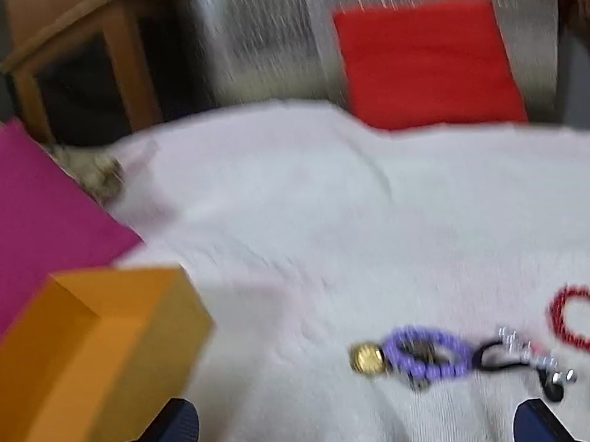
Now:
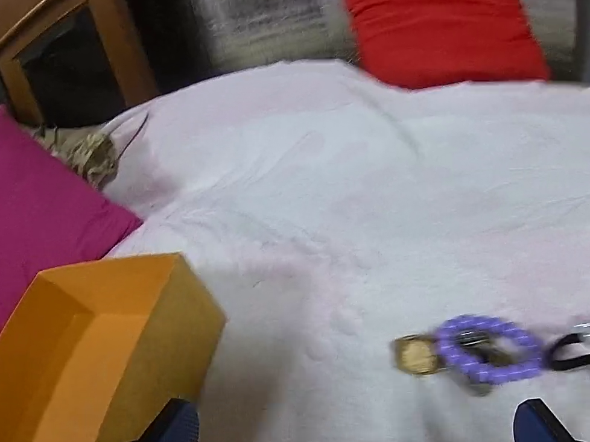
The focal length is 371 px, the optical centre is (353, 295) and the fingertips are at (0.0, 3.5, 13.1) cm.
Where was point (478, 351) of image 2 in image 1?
[420, 355]
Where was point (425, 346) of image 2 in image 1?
[376, 351]
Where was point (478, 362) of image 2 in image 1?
[417, 362]
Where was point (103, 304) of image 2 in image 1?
[106, 308]
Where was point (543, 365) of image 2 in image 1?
[475, 367]
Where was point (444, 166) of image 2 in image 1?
[412, 203]
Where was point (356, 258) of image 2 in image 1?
[326, 279]
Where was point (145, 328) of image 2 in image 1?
[142, 333]
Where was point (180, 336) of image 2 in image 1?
[173, 341]
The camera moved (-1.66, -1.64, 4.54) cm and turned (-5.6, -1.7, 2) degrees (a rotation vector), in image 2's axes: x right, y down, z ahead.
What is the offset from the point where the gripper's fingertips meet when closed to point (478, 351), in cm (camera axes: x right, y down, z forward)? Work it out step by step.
In image 1: (420, 355)
Lens distortion: too large to triangulate
Estimated depth ≈ 19.6 cm
Right of the camera ≈ 6.9 cm
Down from the camera ≈ 3.1 cm
Offset = (right, down, depth) − fingertips = (6.9, 3.1, 19.6) − (0.0, 3.5, 13.1) = (6.9, -0.4, 6.5) cm
Between the fingers? no
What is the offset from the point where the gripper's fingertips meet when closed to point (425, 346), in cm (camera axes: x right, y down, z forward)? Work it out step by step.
In image 1: (376, 351)
Lens distortion: small
Without the rotation = (376, 351) rotated by (5.6, 1.7, -2) degrees = (388, 313)
Shift in x = 388 − 425 = -37 px
Pixels from centre = 388 − 353 = 35 px
Depth = (focal length × move right − pixels from centre × move ahead) ÷ shift = (371 × (-1.66) − 35 × 4.54) ÷ (-37) = (-615.86 − 158.9) ÷ (-37) = -774.76 ÷ (-37) = 20.9 cm
Right of the camera = (x − centre x) × depth ÷ focal length = (425 − 353) × 20.9 ÷ 371 = 4.1 cm
Down from the camera = (y − centre y) × depth ÷ focal length = (346 − 295) × 20.9 ÷ 371 = 2.9 cm
Offset = (right, down, depth) − fingertips = (4.1, 2.9, 20.9) − (0.0, 3.5, 13.1) = (4.1, -0.6, 7.8) cm
Between the fingers? no
